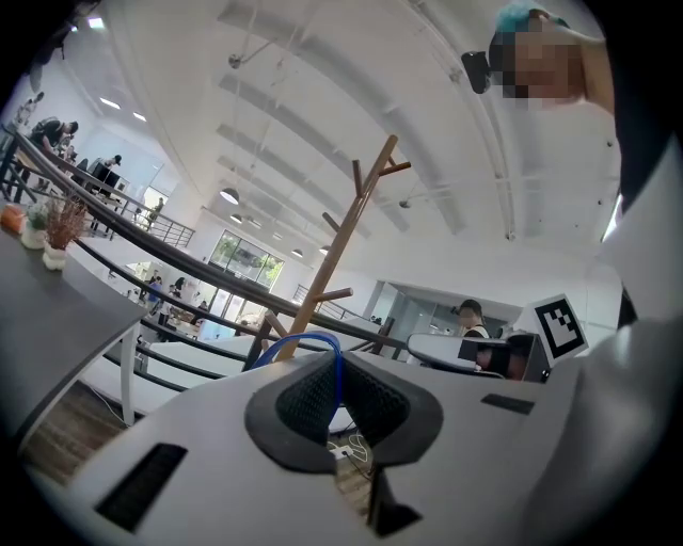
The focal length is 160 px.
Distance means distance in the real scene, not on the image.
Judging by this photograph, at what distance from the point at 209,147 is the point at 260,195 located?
2.232m

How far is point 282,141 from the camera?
2935mm

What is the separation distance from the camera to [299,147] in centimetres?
300.7

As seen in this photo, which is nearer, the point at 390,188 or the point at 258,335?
the point at 258,335

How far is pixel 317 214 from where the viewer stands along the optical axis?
528.8 centimetres

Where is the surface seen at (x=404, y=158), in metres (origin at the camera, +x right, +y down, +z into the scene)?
(1.132, -1.959, 2.296)

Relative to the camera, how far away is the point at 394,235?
4.754 metres

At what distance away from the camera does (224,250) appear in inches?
222.04

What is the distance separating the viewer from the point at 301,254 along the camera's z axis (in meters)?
6.870

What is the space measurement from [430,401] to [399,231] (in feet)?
16.097

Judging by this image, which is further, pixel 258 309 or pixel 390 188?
pixel 258 309

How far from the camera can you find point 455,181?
7.206 ft

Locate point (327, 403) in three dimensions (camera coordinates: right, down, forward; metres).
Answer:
(-0.007, 0.080, 0.082)

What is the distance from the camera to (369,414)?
7.1 cm

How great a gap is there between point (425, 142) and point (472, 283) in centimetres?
279.6

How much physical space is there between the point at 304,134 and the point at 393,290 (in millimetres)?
5067

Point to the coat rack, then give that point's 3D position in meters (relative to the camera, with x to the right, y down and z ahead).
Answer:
(339, 240), at (0.003, -0.076, 0.370)

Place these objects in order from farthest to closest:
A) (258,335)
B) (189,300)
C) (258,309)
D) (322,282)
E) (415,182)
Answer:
(258,309) > (189,300) > (415,182) > (258,335) > (322,282)
